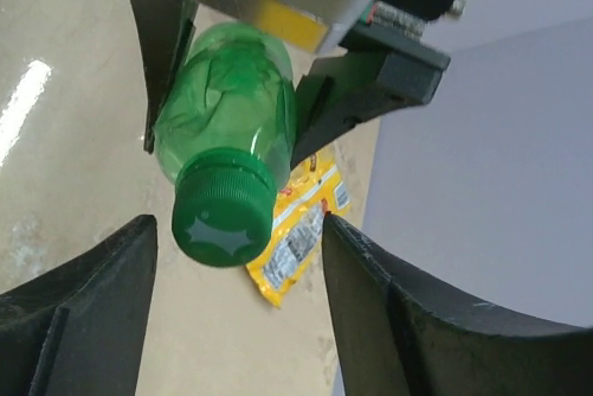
Question: Give the horizontal offset in the image from the fingertips to the green cap. Tell me briefly.
Answer: From here, 3 millimetres to the left.

Question: from the fingertips, is the green bottle under 60 millimetres away
(Y/N)
Answer: Y

